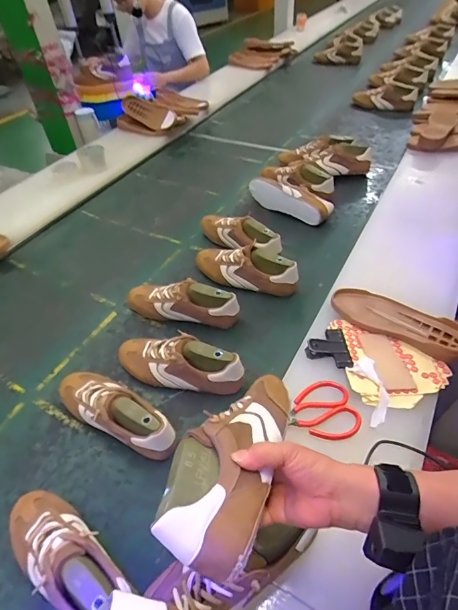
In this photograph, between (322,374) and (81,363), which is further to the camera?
(81,363)

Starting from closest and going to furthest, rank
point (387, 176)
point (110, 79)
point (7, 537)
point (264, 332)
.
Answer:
point (7, 537)
point (264, 332)
point (387, 176)
point (110, 79)

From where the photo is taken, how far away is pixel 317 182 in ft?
3.854

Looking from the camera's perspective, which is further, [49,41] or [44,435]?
[49,41]

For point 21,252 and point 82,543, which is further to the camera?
point 21,252

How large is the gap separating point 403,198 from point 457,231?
8.86 inches

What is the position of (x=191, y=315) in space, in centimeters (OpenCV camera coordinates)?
(-8.3, 2.3, 84.7)

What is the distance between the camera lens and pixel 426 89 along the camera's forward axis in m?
1.673

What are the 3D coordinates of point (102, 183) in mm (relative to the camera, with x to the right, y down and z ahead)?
(-444, -425, 1334)

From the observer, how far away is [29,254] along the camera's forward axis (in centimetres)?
110.2

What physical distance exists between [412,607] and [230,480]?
0.164 meters

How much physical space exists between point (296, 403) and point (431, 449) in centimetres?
43.9

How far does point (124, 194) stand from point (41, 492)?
1.021 metres

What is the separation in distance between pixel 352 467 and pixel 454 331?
0.463 meters

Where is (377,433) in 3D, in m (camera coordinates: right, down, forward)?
(0.236, 0.203, 0.603)

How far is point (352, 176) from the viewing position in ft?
4.188

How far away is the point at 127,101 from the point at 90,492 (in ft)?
5.063

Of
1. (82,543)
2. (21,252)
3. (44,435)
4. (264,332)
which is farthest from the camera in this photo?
(21,252)

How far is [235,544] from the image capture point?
32.7cm

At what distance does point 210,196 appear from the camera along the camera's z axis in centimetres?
125.7

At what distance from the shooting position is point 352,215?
1129 millimetres

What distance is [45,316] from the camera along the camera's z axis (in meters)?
0.934

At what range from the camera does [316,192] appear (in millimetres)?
1147
